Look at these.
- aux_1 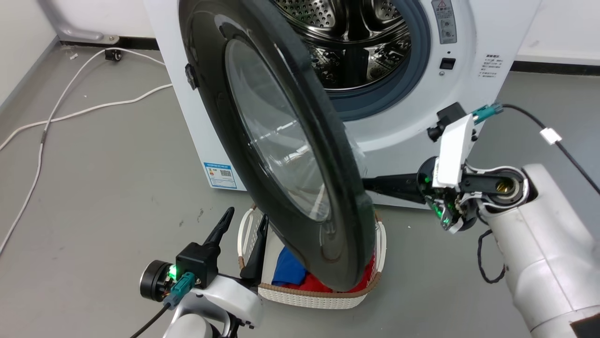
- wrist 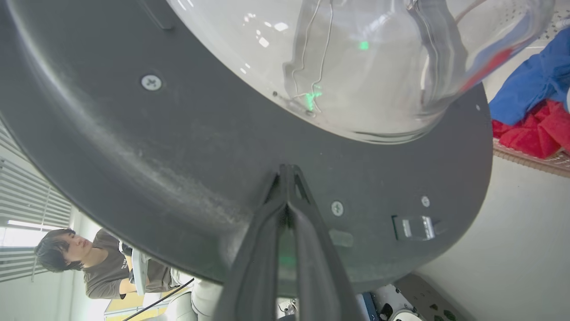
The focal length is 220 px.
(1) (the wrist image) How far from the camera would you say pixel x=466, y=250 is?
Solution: I'd say 49.5cm.
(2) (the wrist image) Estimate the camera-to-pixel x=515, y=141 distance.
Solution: The depth is 33.6cm.
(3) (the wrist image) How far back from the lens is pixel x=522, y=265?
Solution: 40.5cm, roughly.
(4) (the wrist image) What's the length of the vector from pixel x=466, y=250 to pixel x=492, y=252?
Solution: Somewhere around 5.0cm.
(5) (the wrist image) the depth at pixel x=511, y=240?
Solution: That's 42.3cm.
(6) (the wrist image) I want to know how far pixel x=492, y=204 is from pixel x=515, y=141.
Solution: Best guess: 19.4cm.
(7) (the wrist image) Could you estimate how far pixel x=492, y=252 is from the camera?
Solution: Somewhere near 45.2cm.
